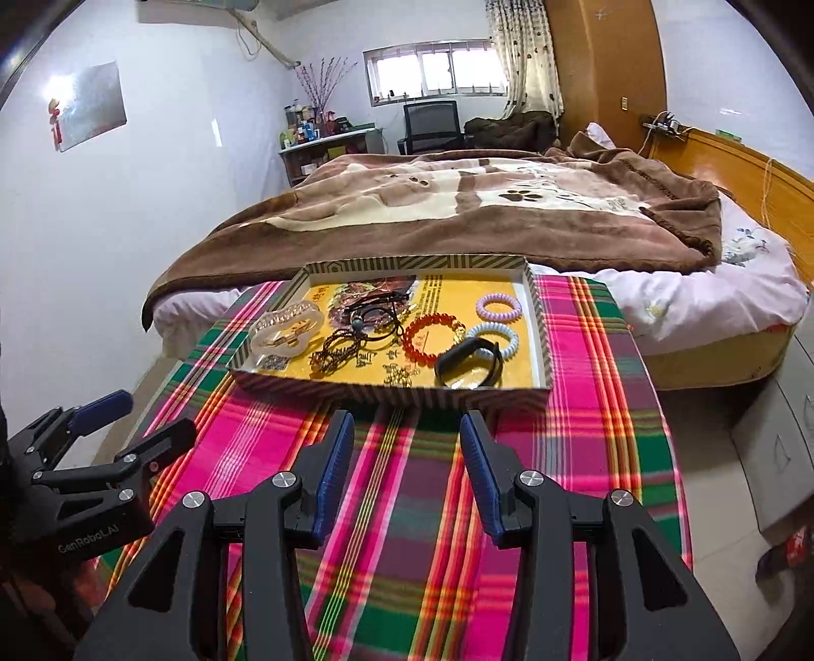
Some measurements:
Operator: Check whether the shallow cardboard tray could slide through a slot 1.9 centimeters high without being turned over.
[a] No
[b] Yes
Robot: a
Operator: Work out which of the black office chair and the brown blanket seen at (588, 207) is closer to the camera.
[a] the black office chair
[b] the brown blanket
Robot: b
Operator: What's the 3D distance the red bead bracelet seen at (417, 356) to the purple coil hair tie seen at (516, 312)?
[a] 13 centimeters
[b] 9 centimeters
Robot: a
